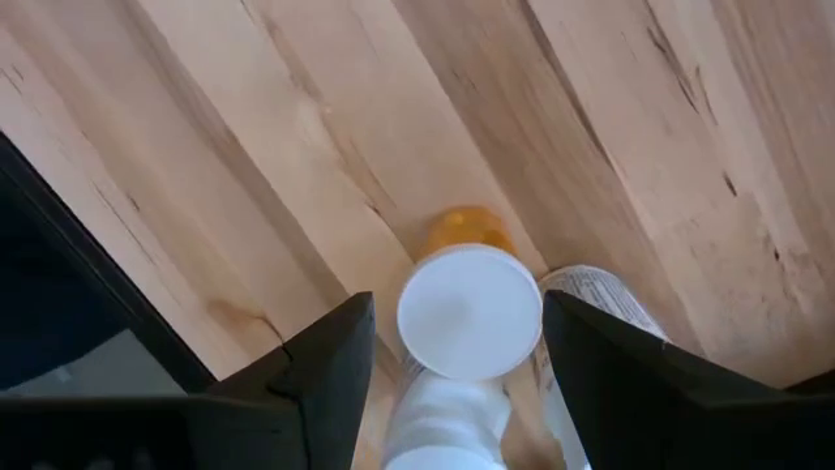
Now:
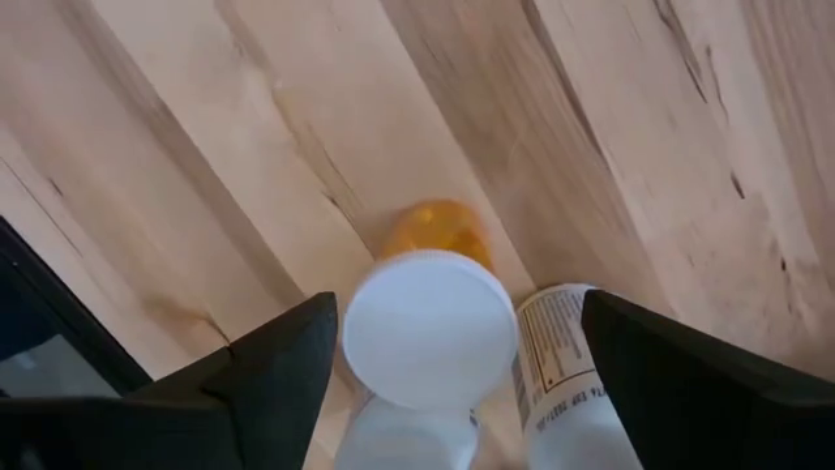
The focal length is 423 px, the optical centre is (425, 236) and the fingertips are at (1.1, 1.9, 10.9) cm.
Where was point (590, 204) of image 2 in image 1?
[599, 203]
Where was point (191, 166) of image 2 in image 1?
[253, 185]
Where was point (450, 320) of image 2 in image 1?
[487, 300]
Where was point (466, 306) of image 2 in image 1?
[499, 288]
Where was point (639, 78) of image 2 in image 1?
[638, 94]
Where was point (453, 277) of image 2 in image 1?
[486, 266]
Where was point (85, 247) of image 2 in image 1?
[159, 258]
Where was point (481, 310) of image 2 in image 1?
[511, 292]
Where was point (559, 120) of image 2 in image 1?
[569, 132]
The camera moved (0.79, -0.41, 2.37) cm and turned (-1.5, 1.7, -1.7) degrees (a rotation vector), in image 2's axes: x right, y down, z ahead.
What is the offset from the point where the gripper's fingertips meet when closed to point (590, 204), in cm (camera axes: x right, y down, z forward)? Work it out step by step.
Same point in image 1: (599, 203)
Lens distortion: small
Without the rotation = (599, 203) rotated by (1.5, -1.7, 1.7) degrees = (586, 197)
Shift in y = 197 - 204 = -7 px, too small to triangulate
Depth by eye: about 15.8 cm
Right of the camera = (x - centre x) * depth / focal length = (590 - 425) * 15.8 / 423 = 6.2 cm
Down from the camera = (y - centre y) * depth / focal length = (204 - 236) * 15.8 / 423 = -1.2 cm
Offset = (right, down, depth) - fingertips = (6.2, -1.2, 15.8) - (1.1, 1.9, 10.9) = (5.1, -3.1, 4.9) cm
Would closing now pinch that exact spot? no
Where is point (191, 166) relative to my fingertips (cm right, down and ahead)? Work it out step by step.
Same point in image 1: (253, 185)
Lens distortion: small
Without the rotation = (253, 185) rotated by (1.5, -1.7, 1.7) degrees = (239, 168)
Shift in x = 239 - 191 = 48 px
Pixels from centre = 239 - 425 = -186 px
Depth = (focal length * move right - pixels from centre * move ahead) / shift = (423 * 0.79 - (-186) * 2.37) / 48 = (334.17 - (-440.82)) / 48 = 774.99 / 48 = 16.1 cm
Right of the camera = (x - centre x) * depth / focal length = (191 - 425) * 16.1 / 423 = -8.9 cm
Down from the camera = (y - centre y) * depth / focal length = (166 - 236) * 16.1 / 423 = -2.7 cm
Offset = (right, down, depth) - fingertips = (-8.9, -2.7, 16.1) - (1.1, 1.9, 10.9) = (-10.0, -4.6, 5.2) cm
Would closing now pinch that exact spot? no
